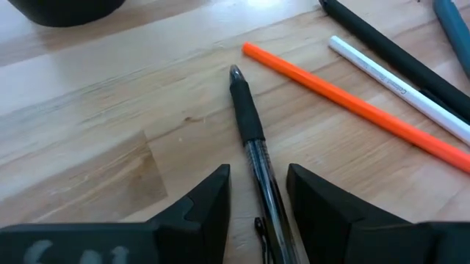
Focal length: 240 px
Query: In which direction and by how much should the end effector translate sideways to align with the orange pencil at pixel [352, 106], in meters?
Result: Right: 0.049 m
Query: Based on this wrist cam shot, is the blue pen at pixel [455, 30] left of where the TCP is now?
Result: No
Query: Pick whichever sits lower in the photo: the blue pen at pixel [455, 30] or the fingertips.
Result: The fingertips
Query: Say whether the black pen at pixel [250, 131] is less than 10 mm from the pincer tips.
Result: No
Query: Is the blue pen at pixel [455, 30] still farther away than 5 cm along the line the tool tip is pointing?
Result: Yes
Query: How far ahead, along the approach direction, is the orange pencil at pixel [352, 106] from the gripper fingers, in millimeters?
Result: 22 mm
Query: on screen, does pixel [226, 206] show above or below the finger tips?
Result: Below
